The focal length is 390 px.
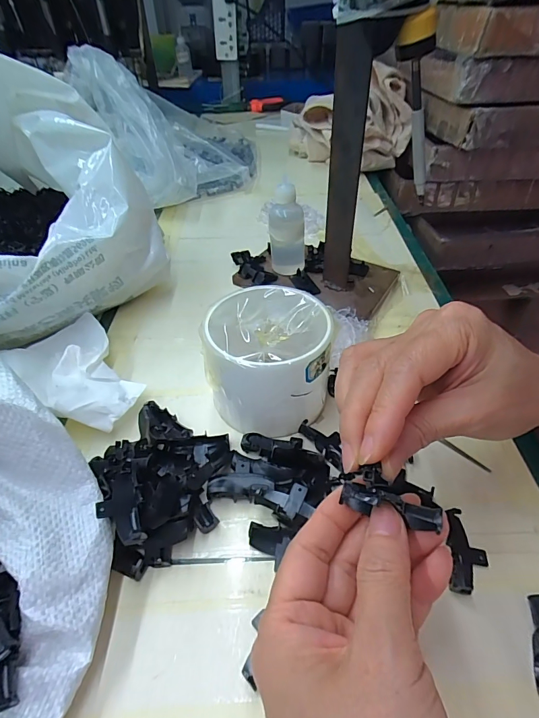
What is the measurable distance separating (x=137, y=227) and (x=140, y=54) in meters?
0.635

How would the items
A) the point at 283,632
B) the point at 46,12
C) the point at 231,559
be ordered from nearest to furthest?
the point at 283,632 < the point at 231,559 < the point at 46,12

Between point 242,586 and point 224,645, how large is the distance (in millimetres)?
27

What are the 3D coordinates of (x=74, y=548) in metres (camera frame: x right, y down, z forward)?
(-0.095, 0.093, 0.190)

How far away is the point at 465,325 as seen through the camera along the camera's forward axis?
0.172 metres

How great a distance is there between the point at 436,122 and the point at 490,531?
604mm

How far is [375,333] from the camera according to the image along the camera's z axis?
0.356 meters

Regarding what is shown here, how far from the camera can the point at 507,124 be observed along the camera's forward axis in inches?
20.68

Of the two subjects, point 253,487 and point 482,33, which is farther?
point 482,33

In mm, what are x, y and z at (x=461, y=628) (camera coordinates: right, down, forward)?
(96, 135, 194)

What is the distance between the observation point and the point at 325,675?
0.418 feet

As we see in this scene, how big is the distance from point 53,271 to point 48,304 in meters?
0.030

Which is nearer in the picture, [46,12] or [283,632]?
[283,632]

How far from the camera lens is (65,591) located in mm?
179

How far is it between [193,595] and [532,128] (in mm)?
687

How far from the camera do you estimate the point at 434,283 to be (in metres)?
0.413

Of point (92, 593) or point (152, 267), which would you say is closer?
point (92, 593)

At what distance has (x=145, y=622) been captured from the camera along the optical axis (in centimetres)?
19.6

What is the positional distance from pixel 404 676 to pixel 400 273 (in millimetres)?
369

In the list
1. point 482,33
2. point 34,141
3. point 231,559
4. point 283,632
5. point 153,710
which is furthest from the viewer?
point 482,33

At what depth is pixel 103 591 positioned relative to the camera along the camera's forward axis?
187 mm

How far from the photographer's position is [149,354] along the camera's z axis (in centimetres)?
34.0

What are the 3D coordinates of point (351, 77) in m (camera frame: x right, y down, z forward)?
(0.058, -0.201, 0.276)
